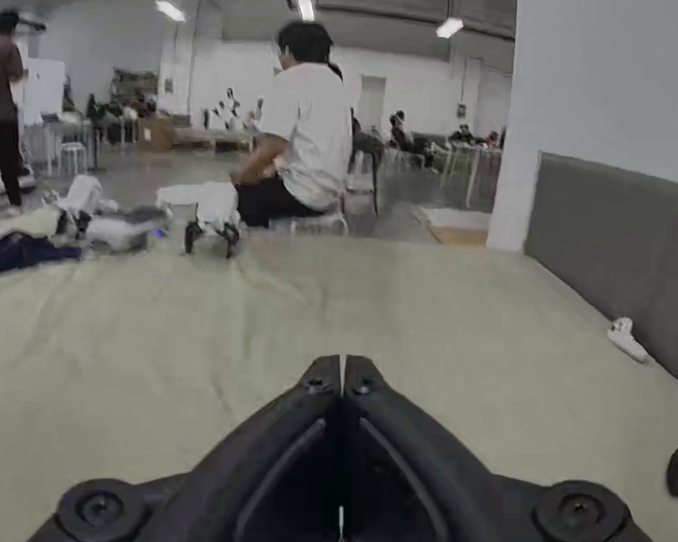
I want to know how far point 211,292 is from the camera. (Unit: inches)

Looks like 29.2in.

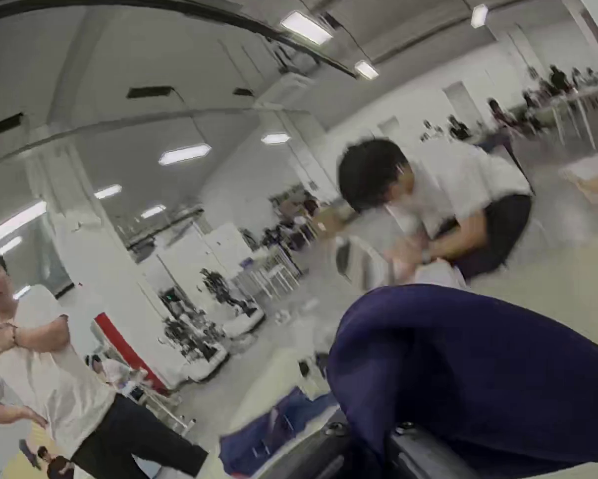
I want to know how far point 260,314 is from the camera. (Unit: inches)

Looks like 158.7in.

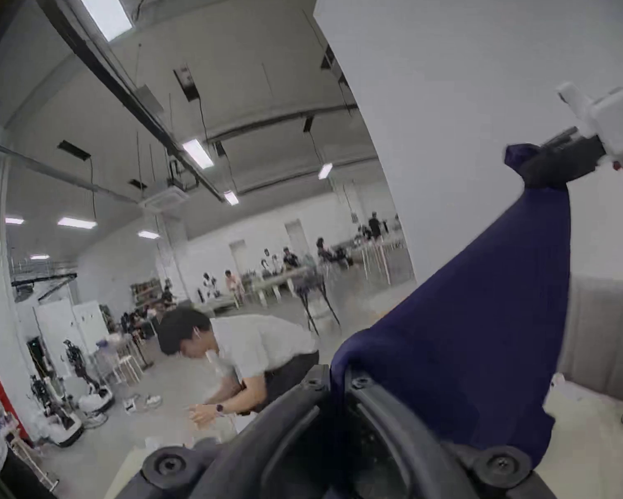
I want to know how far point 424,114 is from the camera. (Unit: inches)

Looks like 35.7in.

